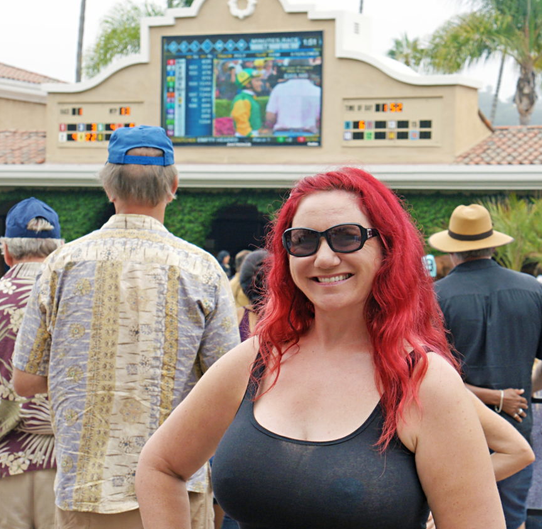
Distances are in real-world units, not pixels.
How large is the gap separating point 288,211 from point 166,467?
681 millimetres

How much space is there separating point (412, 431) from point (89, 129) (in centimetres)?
2142

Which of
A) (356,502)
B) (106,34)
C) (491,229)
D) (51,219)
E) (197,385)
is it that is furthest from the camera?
(106,34)

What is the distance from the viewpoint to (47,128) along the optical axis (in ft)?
74.5

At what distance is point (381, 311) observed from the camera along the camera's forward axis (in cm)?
206

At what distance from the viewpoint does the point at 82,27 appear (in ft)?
120

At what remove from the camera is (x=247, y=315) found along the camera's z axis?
5.14m

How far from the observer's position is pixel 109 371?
293 centimetres

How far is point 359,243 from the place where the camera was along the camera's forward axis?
204 cm

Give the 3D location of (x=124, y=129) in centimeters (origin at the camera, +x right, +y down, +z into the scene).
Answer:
(-51, -47, 316)

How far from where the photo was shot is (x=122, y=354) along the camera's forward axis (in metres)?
2.93

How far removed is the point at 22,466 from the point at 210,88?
62.0 ft

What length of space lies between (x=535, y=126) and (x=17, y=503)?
20006 millimetres

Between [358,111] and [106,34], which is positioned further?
[106,34]

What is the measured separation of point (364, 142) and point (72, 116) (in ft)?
24.1

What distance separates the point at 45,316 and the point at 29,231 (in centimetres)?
80

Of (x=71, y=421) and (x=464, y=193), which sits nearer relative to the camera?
(x=71, y=421)

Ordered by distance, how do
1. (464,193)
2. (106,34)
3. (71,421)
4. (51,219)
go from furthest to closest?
(106,34), (464,193), (51,219), (71,421)

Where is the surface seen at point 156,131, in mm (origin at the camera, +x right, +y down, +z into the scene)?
(-399, -464, 3164)

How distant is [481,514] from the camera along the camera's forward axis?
1847mm

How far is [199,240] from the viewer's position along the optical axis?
71.2 feet

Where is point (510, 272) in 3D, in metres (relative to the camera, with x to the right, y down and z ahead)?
(1.19, 0.04, 4.45)

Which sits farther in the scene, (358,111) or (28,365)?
(358,111)
